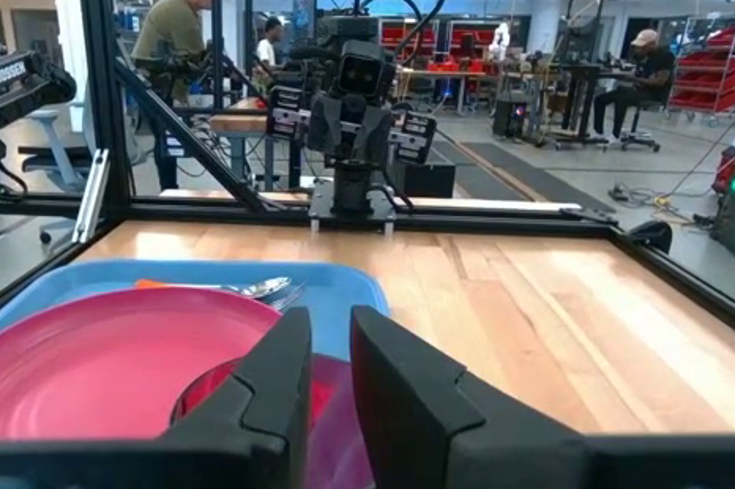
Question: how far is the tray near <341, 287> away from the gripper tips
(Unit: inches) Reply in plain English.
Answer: Straight-line range from the fingertips to the tray near <341, 287>: 17.7 inches.

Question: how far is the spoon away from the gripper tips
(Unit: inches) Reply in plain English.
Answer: Straight-line range from the fingertips to the spoon: 17.5 inches.

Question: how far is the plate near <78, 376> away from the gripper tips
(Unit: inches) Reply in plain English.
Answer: Straight-line range from the fingertips to the plate near <78, 376>: 13.5 inches.

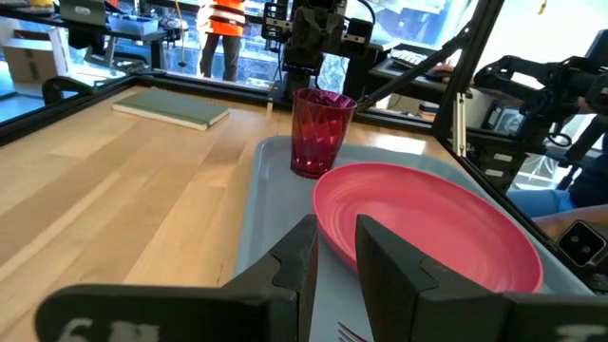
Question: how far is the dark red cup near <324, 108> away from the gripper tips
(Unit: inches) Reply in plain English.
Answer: Straight-line range from the fingertips to the dark red cup: 12.2 inches.

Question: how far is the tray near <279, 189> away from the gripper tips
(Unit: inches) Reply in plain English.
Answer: Straight-line range from the fingertips to the tray: 12.8 inches.

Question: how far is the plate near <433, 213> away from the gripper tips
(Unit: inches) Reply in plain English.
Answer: Straight-line range from the fingertips to the plate: 14.6 inches.

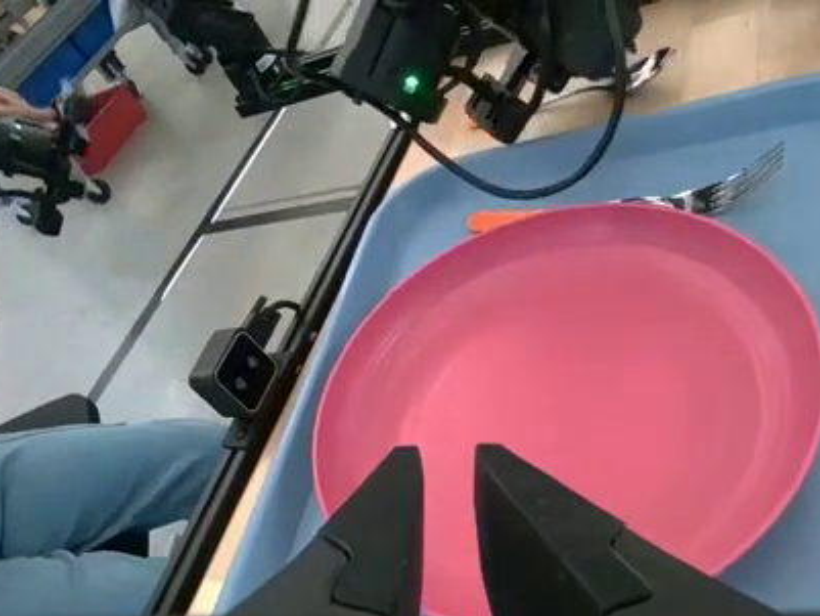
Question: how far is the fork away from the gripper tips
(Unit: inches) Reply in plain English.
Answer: Straight-line range from the fingertips to the fork: 13.6 inches.

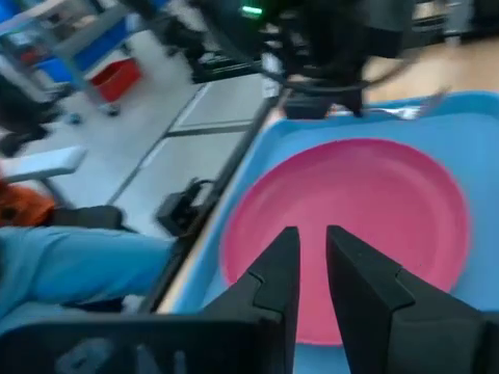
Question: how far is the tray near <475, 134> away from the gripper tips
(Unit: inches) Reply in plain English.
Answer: Straight-line range from the fingertips to the tray near <475, 134>: 14.8 inches.

